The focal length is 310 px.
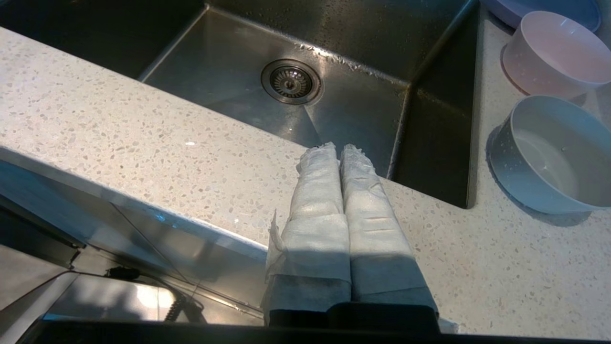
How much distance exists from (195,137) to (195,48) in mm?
440

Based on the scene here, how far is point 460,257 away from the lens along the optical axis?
25.3cm

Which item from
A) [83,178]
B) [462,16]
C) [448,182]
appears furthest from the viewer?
[462,16]

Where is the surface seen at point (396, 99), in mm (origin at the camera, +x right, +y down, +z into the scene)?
(195, -156, 659)

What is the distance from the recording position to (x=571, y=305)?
9.85 inches

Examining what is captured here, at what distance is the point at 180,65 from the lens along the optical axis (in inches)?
23.46

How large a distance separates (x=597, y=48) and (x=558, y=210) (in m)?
0.26

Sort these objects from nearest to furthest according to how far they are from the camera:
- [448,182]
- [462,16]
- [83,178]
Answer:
[83,178]
[448,182]
[462,16]

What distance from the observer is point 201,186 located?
24.5cm

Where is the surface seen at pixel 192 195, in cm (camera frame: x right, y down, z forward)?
(-8.8, 1.8, 24.0)

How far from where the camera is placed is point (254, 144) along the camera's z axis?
27.0 cm

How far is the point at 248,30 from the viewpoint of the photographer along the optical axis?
0.67 metres

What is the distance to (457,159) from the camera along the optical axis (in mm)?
359

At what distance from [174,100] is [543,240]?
0.36 metres

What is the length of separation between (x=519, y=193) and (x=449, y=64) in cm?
30.4

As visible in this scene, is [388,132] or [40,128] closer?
[40,128]

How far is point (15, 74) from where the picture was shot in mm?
266

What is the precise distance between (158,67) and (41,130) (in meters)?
0.38

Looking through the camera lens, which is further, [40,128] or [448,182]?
[448,182]

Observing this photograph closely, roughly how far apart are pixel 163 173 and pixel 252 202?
74mm

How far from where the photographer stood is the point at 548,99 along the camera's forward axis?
0.31 m

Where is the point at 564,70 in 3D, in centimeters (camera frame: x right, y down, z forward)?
(33.9, -13.3, 39.9)

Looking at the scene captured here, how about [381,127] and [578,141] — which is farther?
[381,127]
